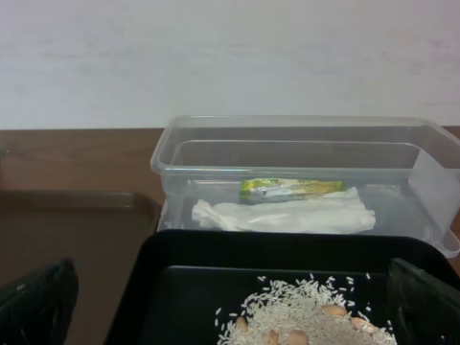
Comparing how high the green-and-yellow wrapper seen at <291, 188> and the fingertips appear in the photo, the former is higher.
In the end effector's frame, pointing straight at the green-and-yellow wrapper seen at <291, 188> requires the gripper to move down.
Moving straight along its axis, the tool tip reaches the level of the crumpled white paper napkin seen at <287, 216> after 223 millimeters.
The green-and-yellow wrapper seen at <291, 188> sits 307 millimeters from the gripper's fingertips.
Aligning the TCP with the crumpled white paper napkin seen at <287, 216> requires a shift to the right.
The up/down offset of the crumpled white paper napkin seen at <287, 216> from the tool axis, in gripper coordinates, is 118 millimeters down.
